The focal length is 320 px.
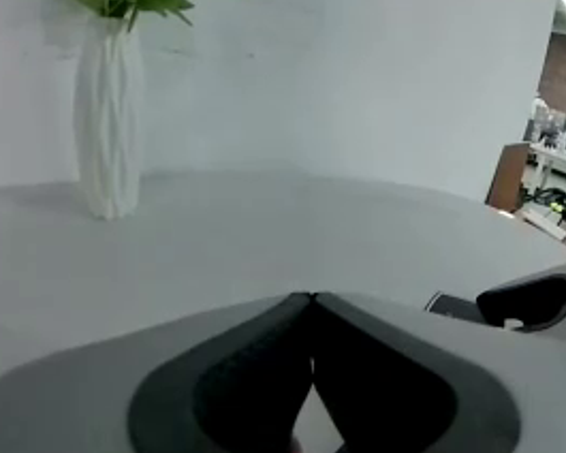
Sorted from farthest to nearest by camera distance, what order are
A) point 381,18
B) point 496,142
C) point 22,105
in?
point 496,142 > point 381,18 > point 22,105

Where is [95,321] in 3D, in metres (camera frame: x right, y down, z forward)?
(-0.143, 0.078, 0.237)

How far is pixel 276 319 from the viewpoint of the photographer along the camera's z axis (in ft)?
0.324

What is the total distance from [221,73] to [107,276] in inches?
11.93

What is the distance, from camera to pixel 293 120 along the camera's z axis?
526 millimetres

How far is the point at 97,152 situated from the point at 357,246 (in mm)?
299

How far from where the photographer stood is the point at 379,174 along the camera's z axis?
2.419 feet

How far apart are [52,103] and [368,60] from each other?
0.529m

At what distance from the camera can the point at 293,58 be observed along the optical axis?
46.3cm

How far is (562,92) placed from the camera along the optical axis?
4.212 m

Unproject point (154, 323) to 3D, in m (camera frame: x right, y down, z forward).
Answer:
(-0.098, 0.078, 0.248)

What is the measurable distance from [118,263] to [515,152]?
1.697 meters

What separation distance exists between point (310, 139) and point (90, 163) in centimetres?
37.9

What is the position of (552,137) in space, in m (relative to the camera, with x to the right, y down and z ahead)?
(2.931, -0.810, 2.741)

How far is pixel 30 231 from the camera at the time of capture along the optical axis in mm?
298

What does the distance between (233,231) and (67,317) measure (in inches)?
7.40

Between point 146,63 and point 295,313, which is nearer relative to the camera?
point 295,313

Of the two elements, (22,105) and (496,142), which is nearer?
(22,105)

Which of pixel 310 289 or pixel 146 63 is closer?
pixel 310 289

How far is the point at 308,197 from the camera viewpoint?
46.9 centimetres

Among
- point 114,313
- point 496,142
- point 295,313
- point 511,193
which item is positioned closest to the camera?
point 295,313

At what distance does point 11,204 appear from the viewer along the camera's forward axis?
324 mm

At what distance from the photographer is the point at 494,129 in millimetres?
1053
